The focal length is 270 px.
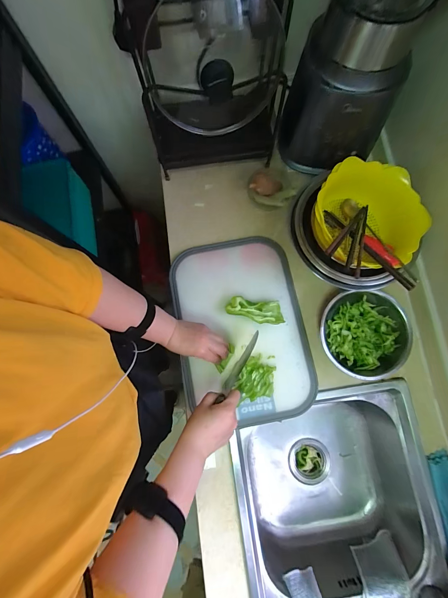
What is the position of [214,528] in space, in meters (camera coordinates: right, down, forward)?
(-0.018, 0.463, 0.550)

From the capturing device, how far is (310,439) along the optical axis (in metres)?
0.74

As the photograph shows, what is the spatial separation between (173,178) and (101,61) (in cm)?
30.4

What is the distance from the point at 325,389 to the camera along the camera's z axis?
585 mm

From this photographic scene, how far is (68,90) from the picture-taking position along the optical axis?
0.72 metres

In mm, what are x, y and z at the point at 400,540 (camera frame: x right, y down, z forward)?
(387, 527, 595)

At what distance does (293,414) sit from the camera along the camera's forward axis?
22.12 inches

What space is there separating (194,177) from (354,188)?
1.224 feet

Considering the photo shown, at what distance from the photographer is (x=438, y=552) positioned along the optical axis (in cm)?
53.2

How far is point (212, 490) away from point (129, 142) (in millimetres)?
967

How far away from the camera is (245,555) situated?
0.53 m

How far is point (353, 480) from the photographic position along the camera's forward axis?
0.71 metres

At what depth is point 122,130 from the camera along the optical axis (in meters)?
0.81

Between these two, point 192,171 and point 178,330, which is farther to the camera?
point 192,171

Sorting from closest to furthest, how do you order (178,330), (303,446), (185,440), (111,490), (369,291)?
1. (111,490)
2. (185,440)
3. (178,330)
4. (369,291)
5. (303,446)

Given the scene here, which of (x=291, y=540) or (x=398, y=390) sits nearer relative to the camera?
(x=398, y=390)

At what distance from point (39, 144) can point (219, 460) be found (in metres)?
0.85

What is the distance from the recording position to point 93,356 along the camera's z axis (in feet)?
1.14

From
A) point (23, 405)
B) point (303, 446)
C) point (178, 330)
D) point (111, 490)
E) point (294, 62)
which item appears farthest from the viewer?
point (303, 446)

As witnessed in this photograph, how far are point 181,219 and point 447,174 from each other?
23.11 inches

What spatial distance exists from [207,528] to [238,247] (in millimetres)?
595

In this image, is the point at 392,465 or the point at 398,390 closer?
the point at 398,390

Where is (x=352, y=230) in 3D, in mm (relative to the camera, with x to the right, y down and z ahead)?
(255, -136, 538)
